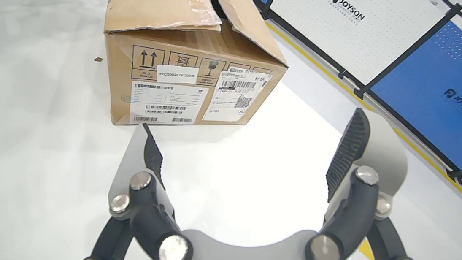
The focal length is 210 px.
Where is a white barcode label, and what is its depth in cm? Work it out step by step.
Location: (153, 103)
Edges: (131, 102), (200, 107)
Size in the image = √((200 - 131)² + (107 - 102)²) = 69 px
Physical size ≈ 9.9 cm
Depth = focal length × physical size / size in the image = 210 × 9.9 / 69 = 30.1 cm
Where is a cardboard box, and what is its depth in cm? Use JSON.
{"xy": [181, 63], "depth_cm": 25.6}
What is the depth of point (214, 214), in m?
0.298
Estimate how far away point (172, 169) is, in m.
0.309
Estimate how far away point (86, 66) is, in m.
0.351
